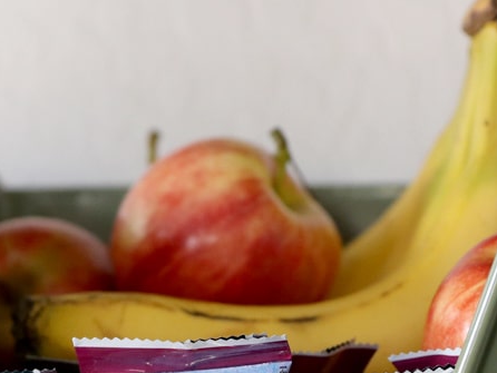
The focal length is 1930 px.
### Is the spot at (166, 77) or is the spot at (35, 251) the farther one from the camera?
the spot at (166, 77)

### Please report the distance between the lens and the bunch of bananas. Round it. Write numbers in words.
seventy-two centimetres

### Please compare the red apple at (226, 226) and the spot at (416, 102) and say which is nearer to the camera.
the red apple at (226, 226)

